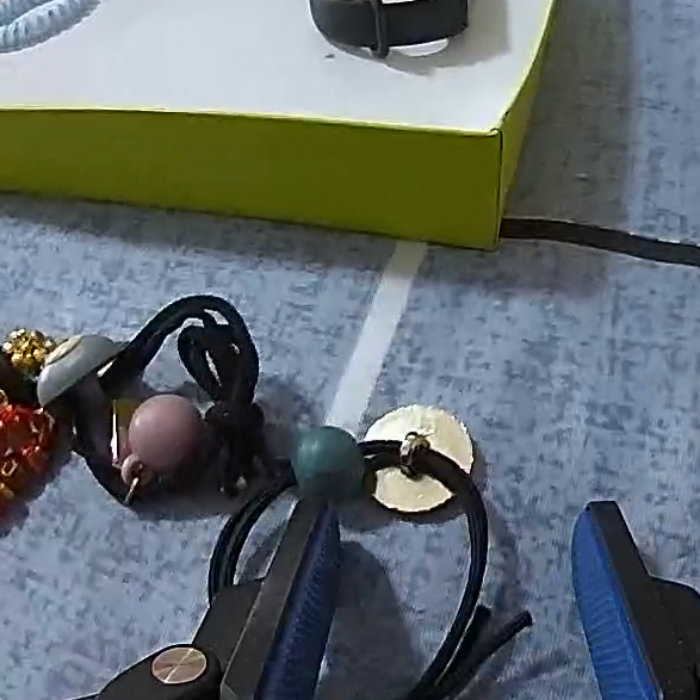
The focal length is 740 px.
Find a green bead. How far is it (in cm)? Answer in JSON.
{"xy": [326, 457], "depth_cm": 12.6}
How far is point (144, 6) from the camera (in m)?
0.24
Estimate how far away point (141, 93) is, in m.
0.21
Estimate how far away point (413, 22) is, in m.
0.20
